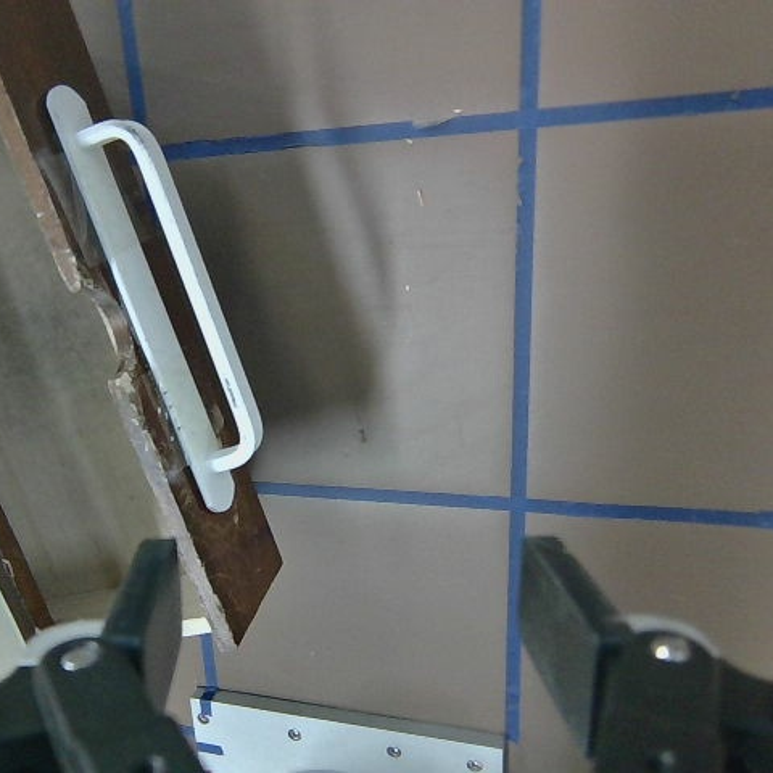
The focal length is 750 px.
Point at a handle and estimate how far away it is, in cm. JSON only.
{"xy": [81, 136], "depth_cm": 31.9}
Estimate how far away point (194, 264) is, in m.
0.328
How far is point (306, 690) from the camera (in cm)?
59.1
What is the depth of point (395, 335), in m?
0.473
